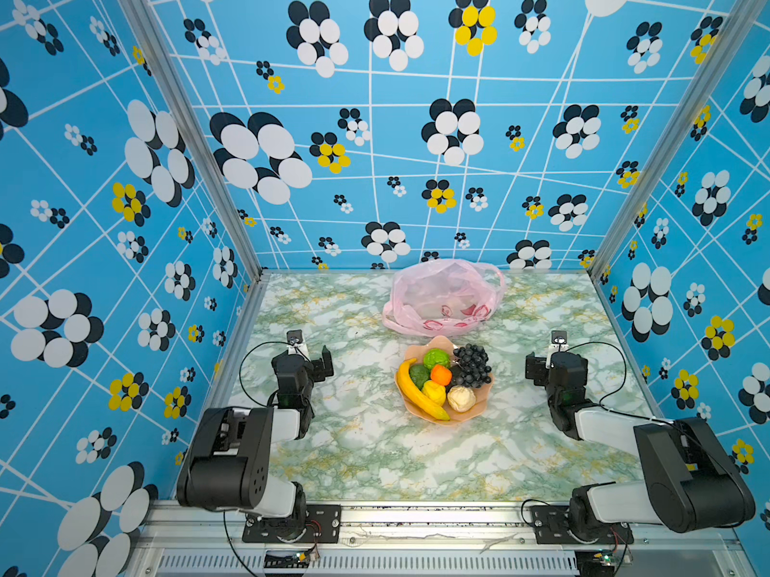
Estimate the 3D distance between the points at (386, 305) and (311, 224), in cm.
37.9
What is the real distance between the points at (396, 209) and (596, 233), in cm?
64.7
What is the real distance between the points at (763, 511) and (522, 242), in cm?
84.0
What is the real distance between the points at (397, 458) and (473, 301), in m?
0.54
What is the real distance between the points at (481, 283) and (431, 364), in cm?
29.5
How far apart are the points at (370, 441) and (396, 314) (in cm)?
34.4
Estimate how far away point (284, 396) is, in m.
0.72
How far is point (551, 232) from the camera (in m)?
1.12
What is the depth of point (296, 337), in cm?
80.4
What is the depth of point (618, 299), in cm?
114.4
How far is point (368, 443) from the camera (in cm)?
86.3
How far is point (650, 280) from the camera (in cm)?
100.0
